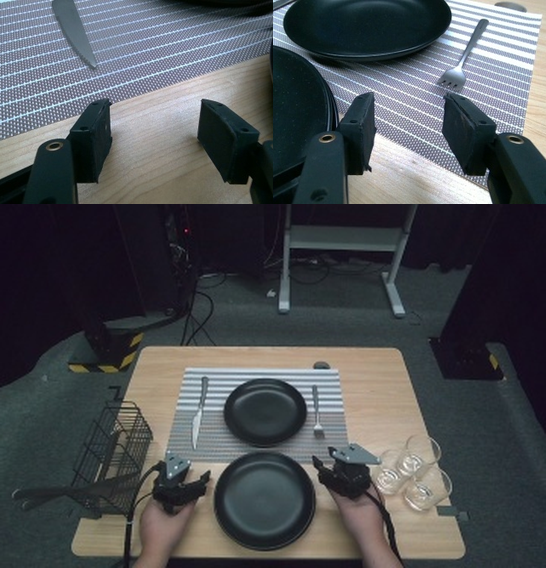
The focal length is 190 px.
Camera distance of the spot at [529, 110]?
Answer: The image puts the spot at [529, 110] at a depth of 179 millimetres.
Camera distance of the spot at [277, 158]?
Answer: The image puts the spot at [277, 158] at a depth of 114 millimetres.
Camera distance of the spot at [544, 34]?
Answer: The image puts the spot at [544, 34] at a depth of 269 millimetres.
Camera distance of the spot at [429, 70]?
Answer: The image puts the spot at [429, 70] at a depth of 207 millimetres.
Camera distance of the spot at [331, 45]?
Answer: The image puts the spot at [331, 45] at a depth of 209 millimetres.
Camera distance of the spot at [405, 73]?
Answer: The image puts the spot at [405, 73] at a depth of 201 millimetres.
